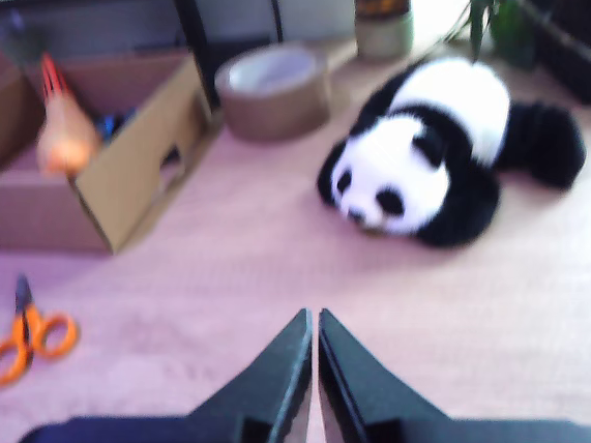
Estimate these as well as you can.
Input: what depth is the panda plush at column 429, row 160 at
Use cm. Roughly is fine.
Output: around 28 cm
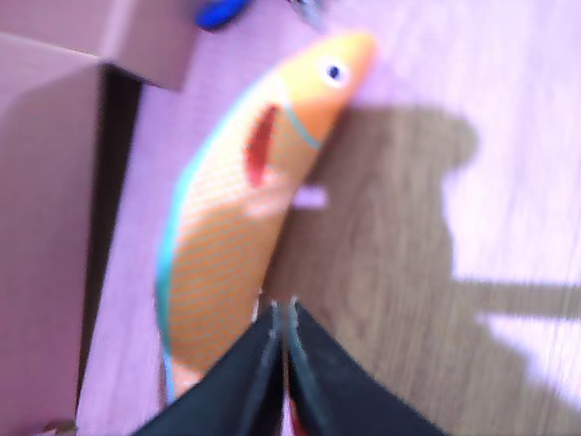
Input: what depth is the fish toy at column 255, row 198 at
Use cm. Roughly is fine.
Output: around 27 cm
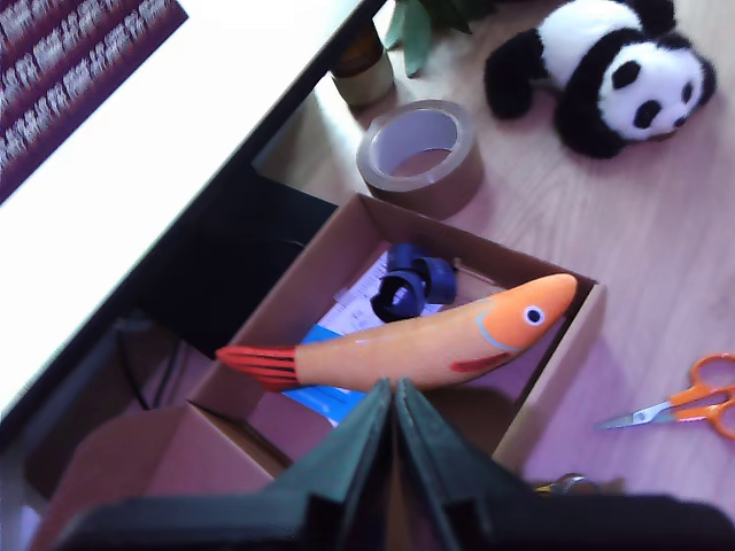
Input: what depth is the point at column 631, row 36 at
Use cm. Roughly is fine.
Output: around 42 cm
